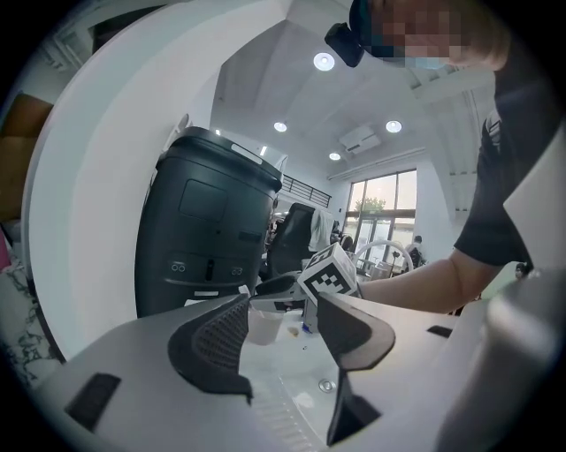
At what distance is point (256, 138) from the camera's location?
5.232m

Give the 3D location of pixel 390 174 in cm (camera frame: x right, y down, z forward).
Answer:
(435.6, -210.2, 439.6)

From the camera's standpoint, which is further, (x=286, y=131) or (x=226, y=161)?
(x=286, y=131)

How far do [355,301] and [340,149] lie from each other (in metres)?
6.656

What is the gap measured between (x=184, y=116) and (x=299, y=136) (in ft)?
17.107

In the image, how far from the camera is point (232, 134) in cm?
496.7

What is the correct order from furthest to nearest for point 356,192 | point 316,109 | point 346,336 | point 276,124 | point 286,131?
1. point 356,192
2. point 286,131
3. point 276,124
4. point 316,109
5. point 346,336

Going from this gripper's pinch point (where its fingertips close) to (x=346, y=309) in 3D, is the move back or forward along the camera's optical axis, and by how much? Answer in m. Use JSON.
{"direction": "back", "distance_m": 0.046}

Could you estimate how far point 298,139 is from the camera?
544.3 centimetres

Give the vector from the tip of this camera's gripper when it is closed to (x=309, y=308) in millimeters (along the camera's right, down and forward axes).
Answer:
(33, 75, 75)

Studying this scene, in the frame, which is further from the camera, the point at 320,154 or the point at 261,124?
the point at 320,154

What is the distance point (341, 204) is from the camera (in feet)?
20.954

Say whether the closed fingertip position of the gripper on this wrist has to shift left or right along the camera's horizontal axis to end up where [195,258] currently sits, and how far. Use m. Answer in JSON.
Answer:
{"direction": "left", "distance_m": 0.325}

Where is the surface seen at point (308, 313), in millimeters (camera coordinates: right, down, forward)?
(39, 140, 187)

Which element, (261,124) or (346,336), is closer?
(346,336)

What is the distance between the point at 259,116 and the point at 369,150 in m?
4.792

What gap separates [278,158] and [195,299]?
21.050 ft

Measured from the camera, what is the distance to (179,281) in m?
0.386

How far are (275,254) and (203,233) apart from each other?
22.23 inches

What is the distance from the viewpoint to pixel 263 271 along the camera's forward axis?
0.942 m

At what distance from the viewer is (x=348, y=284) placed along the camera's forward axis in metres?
0.168

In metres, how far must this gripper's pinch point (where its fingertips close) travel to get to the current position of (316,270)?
0.078

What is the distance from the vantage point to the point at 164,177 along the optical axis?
1.150 ft

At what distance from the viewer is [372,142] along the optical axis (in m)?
3.998

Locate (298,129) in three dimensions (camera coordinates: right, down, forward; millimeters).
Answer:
(620, -4011, 4816)

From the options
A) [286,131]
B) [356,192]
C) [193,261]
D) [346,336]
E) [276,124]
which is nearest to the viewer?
[346,336]

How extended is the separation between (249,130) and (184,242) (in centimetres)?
634.4
